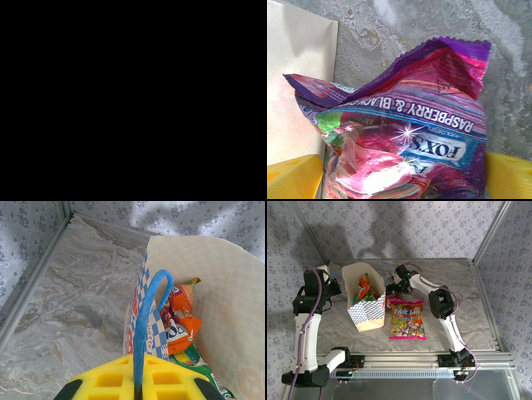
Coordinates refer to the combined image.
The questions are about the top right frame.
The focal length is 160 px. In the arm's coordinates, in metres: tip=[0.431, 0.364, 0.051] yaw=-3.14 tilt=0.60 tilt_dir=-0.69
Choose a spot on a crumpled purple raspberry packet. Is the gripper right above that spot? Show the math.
Crumpled purple raspberry packet: pixel (432, 96)
Going straight down, the gripper lands at: (401, 160)
Gap right in the image ≈ 0.022 m
Gap up in the image ≈ 0.039 m
Image right, in the arm's axes = (cos(yaw), sin(yaw)) = (cos(-3.14), sin(-3.14)) = (-1.000, -0.002)
Image up, in the arm's axes = (-sin(yaw), cos(yaw)) = (0.002, -1.000)
Move = gap right * image right + gap up * image up = 0.022 * (-1.000, -0.002) + 0.039 * (0.002, -1.000) = (-0.022, -0.039) m
New position = tip + move = (0.431, 0.364) + (-0.022, -0.039) = (0.409, 0.325) m
Length of the move = sqrt((-0.022)^2 + (-0.039)^2) = 0.045 m
Lined up (within 0.02 m)? 0.045 >= 0.02, so no
